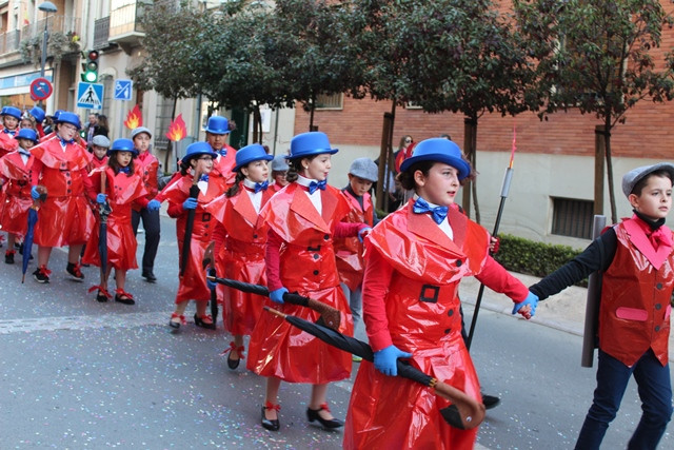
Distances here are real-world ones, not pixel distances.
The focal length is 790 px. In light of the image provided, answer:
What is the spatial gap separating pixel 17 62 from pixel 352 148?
32.7 meters

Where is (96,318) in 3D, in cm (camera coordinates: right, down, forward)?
(-235, 92, 768)

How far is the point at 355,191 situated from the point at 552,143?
309 inches

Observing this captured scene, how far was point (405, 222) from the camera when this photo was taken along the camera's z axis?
360cm

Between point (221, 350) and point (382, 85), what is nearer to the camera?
point (221, 350)

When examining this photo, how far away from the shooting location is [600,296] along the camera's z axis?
423cm

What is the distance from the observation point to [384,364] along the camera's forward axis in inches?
134

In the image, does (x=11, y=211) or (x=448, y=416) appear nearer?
(x=448, y=416)

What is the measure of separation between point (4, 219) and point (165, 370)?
5724 mm

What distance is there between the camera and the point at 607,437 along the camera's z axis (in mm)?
5352

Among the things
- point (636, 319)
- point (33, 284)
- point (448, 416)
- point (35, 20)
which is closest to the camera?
point (448, 416)

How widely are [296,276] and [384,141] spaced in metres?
9.38

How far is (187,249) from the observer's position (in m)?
7.36

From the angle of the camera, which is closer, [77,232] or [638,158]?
[77,232]

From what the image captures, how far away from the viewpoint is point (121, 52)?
107 ft

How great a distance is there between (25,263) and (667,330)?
7.10 metres

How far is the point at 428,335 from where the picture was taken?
11.7 feet

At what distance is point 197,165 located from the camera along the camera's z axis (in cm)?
741

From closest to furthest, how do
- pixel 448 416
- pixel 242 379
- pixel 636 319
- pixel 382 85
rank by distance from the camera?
pixel 448 416 < pixel 636 319 < pixel 242 379 < pixel 382 85

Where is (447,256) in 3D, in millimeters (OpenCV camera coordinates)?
(495, 142, 3533)

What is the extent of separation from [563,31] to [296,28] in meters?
6.03

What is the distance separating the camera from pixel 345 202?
514 centimetres

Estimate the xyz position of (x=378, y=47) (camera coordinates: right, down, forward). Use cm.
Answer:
(65, -276, 1224)
